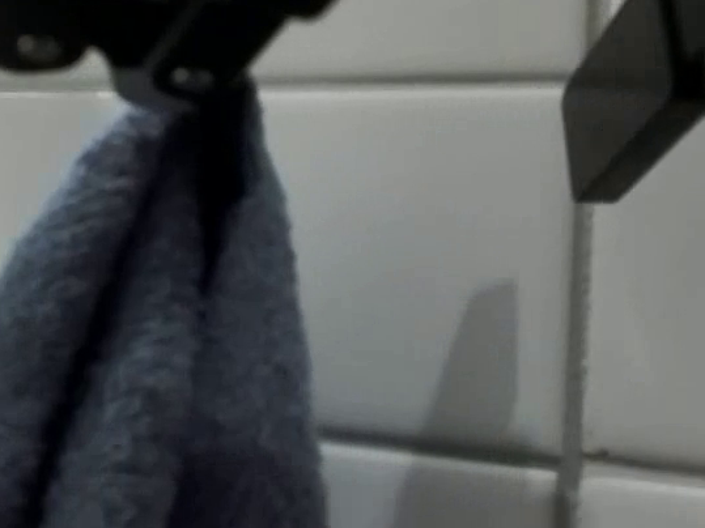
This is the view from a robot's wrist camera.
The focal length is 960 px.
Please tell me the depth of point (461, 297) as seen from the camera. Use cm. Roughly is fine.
20 centimetres.

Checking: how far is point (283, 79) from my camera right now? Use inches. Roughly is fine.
8 inches.

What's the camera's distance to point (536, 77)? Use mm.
201 millimetres.

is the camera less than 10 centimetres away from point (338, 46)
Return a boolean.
False

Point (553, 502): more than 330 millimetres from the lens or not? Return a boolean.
False

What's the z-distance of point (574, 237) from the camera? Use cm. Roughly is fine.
20 centimetres.

